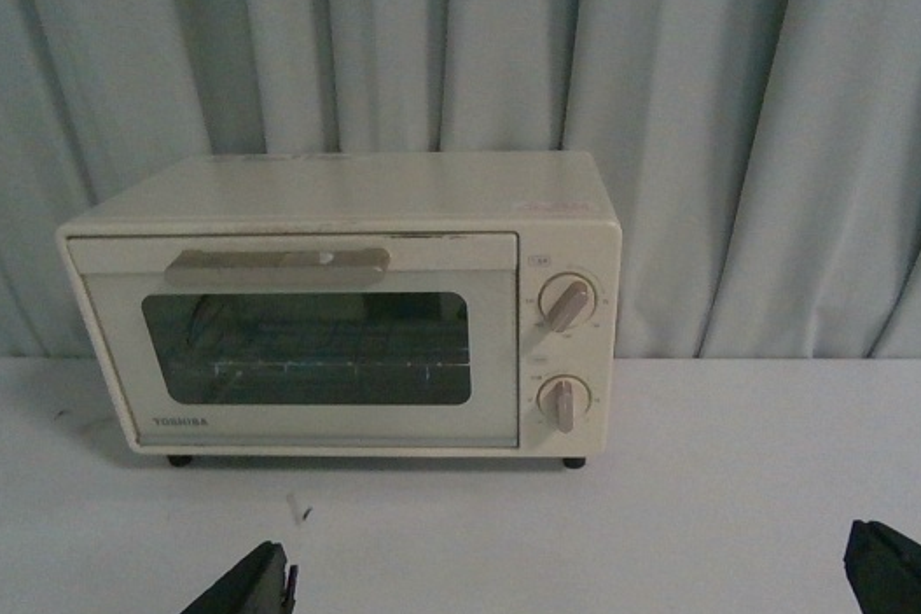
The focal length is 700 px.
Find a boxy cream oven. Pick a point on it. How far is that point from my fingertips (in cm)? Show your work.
Where the fingertips would meet: at (538, 548), depth ≈ 10.0 cm
Boxy cream oven: at (247, 277), depth ≈ 38.7 cm
Ahead = object depth - fingertip depth = 38.7 - 10.0 = 28.7 cm
Right of the fingertips ≈ -13.9 cm
Down from the fingertips ≈ -8.6 cm
Total distance = √(ahead² + right² + down²) = √(28.7² + (-13.9)² + (-8.6)²) = 33.0 cm
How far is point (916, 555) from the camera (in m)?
0.09
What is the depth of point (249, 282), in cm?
38.6
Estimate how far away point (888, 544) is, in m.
0.09
